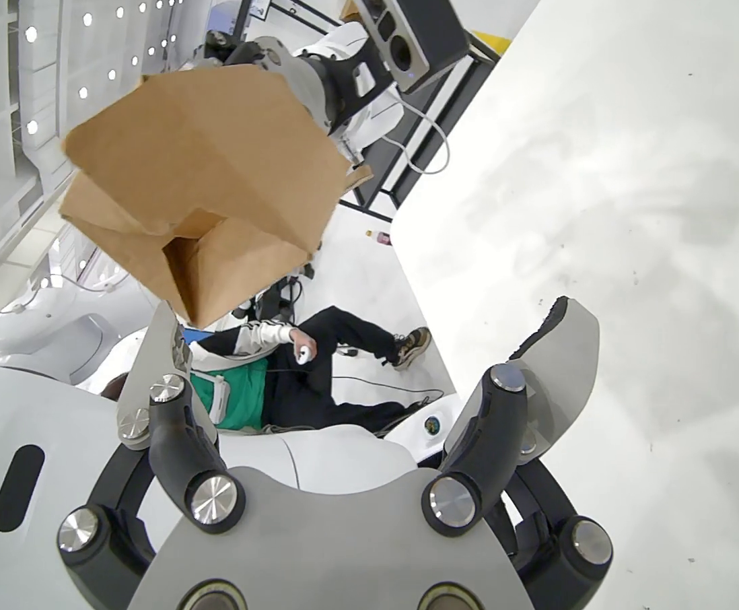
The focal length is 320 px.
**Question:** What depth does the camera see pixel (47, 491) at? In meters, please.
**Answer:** Roughly 0.246 meters from the viewpoint.

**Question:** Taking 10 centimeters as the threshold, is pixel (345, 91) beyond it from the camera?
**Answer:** yes

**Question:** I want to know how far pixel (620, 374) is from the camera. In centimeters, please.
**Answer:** 30.2 centimeters.

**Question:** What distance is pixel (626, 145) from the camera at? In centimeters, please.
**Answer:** Looks like 32.3 centimeters.

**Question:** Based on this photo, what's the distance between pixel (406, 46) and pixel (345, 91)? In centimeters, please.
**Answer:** I'd say 9.3 centimeters.

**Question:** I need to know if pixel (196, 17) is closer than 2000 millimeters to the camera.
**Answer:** no

